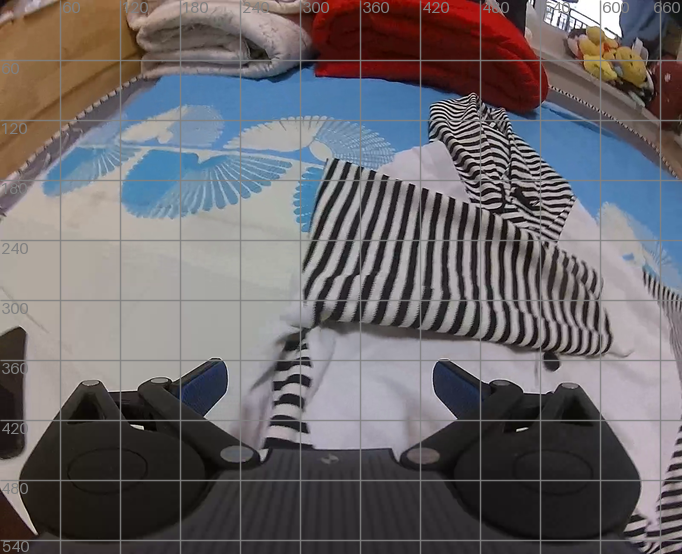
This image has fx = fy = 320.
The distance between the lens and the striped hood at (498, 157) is 404 millimetres.
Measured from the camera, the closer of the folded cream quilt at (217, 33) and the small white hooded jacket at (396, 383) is the small white hooded jacket.
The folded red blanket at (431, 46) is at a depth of 538 millimetres.
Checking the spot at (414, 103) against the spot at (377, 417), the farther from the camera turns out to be the spot at (414, 103).
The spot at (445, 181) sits 365 millimetres from the camera.
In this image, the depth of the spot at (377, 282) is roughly 250 millimetres.
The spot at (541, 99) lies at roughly 561 millimetres from the camera.
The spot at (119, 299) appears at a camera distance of 279 millimetres.
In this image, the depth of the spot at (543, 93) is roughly 545 millimetres.
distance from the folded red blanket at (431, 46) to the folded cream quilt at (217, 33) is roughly 517 millimetres
